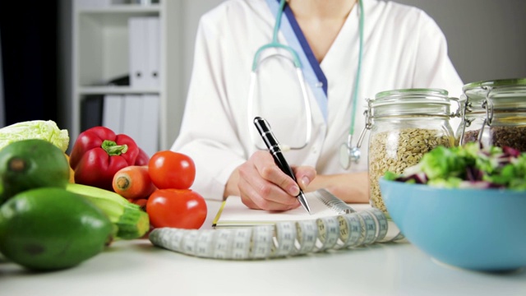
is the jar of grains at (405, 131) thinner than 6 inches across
Yes
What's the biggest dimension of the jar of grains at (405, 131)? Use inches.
About 7 inches
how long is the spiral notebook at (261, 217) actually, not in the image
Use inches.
About 8 inches
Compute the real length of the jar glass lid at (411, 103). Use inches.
About 5 inches
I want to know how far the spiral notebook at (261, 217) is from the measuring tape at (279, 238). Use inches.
About 6 inches
